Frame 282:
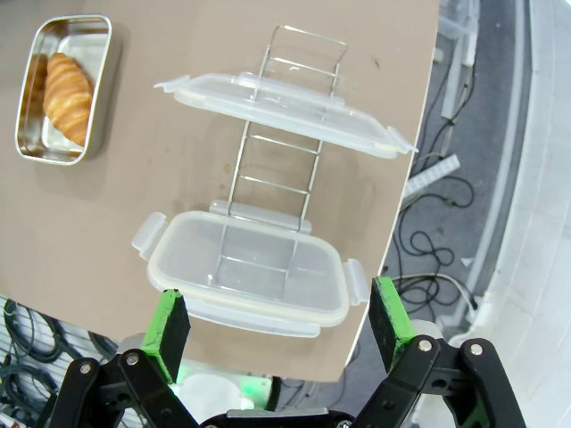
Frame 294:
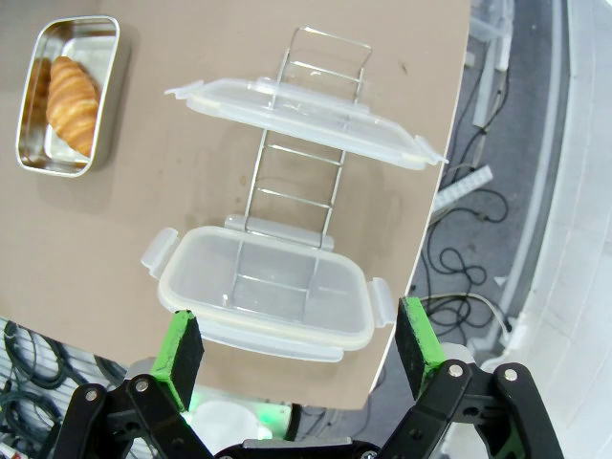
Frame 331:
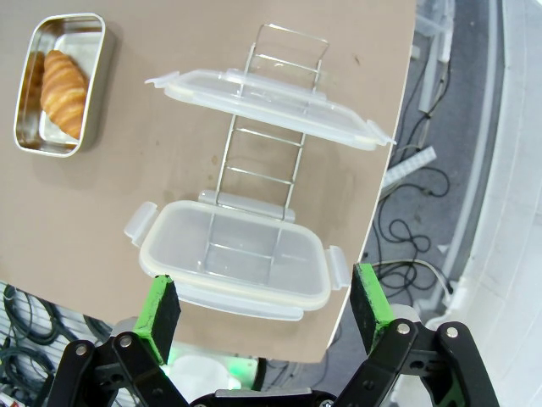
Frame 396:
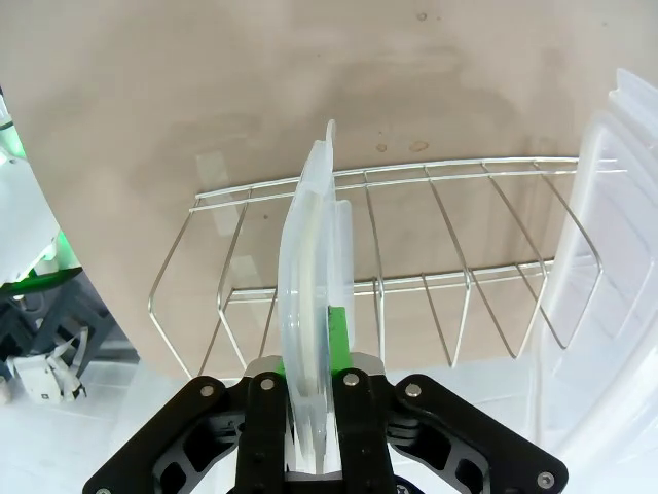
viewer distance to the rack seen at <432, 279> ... 10.9 in.
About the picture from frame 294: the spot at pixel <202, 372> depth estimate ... 17.1 in.
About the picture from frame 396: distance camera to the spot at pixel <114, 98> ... 7.7 in.
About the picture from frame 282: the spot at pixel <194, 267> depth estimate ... 11.0 in.
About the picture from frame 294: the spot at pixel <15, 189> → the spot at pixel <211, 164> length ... 12.0 in.
